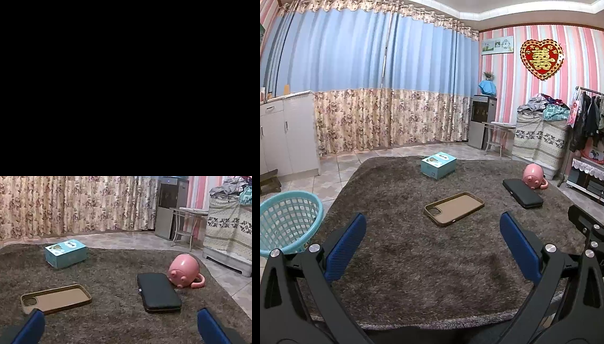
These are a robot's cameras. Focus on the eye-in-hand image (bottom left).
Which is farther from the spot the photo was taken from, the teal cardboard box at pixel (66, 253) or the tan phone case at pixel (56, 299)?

That's the teal cardboard box.

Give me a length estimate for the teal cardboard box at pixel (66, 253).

13.0cm, roughly.

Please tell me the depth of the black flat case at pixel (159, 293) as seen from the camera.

It's roughly 41.0cm from the lens.

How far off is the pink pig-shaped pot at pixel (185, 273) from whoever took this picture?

Estimated at 45.2cm.

